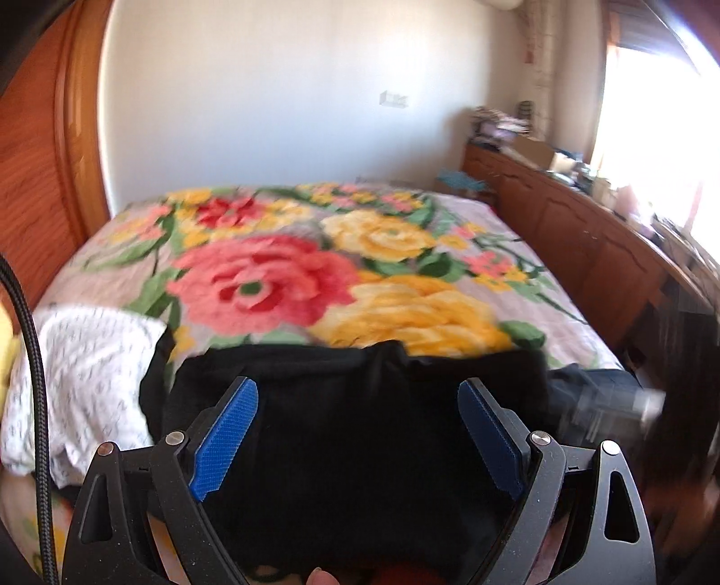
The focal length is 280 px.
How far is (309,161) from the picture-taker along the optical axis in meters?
1.47

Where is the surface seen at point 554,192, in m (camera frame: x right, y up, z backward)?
(0.942, 0.517, -1.028)

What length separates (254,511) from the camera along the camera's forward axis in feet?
0.47

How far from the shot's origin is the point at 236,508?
141 millimetres

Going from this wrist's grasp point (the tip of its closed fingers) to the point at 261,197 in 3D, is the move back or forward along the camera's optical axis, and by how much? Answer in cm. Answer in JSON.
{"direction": "forward", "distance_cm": 63.0}

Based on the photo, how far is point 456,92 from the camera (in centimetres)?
131.8

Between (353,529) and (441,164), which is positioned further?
(441,164)

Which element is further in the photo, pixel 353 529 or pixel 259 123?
pixel 259 123

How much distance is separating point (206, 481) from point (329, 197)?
82.4 cm

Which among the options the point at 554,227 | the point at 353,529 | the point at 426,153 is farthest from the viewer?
the point at 426,153

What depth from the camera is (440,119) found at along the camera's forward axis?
1434 millimetres

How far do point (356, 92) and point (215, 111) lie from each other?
0.80 meters

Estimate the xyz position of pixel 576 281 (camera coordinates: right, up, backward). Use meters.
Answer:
(1.024, 0.091, -1.018)

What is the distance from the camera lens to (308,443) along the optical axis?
0.19m

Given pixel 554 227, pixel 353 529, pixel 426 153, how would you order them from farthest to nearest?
pixel 426 153
pixel 554 227
pixel 353 529

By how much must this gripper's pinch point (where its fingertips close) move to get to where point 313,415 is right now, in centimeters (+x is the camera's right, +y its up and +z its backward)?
(-3.5, -5.6, -7.5)

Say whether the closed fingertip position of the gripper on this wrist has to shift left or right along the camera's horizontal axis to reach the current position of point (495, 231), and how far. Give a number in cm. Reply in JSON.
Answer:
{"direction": "right", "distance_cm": 42.1}

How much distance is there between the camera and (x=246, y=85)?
1.09 m

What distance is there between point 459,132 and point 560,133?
2.272 ft

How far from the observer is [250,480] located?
16.0cm

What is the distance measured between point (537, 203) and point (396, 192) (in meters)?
0.82

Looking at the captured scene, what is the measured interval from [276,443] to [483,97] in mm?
2053

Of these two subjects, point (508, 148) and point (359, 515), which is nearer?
point (359, 515)

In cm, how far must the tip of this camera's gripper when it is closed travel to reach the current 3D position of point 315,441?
9.9

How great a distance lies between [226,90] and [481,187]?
60.18 inches

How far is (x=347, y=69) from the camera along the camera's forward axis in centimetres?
115.5

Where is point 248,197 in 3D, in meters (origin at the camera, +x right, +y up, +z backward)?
(-0.329, 0.308, -0.751)
